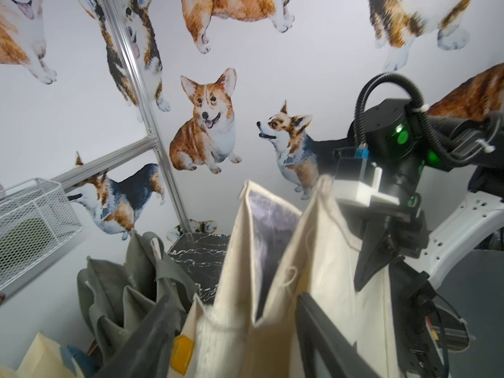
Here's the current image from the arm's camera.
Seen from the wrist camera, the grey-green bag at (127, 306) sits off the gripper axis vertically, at 21 cm down.
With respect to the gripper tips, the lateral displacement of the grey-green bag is 17 cm left.
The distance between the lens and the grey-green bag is 32 cm.
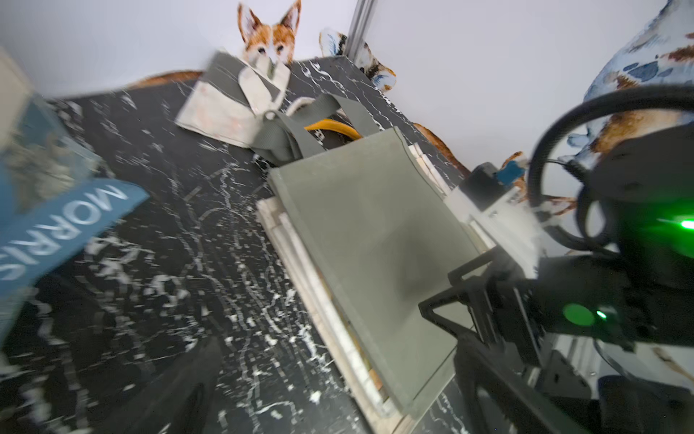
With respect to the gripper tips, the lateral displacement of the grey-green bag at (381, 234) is 6 cm right.
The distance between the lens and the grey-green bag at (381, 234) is 35 cm.
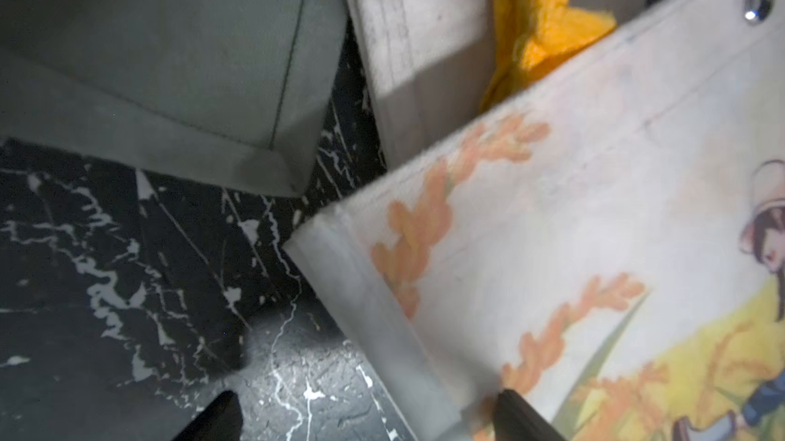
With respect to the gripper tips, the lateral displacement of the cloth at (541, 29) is 5 cm right.
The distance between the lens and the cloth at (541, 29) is 9 cm.
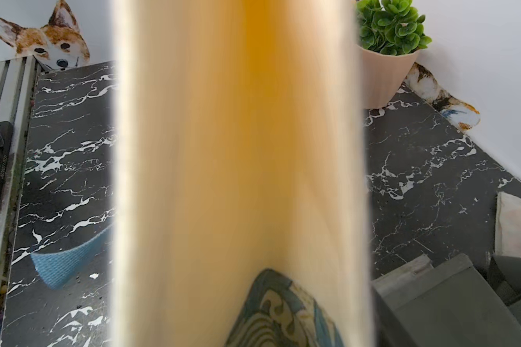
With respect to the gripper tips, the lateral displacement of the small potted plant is 16 cm right.
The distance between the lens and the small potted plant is 42 cm.
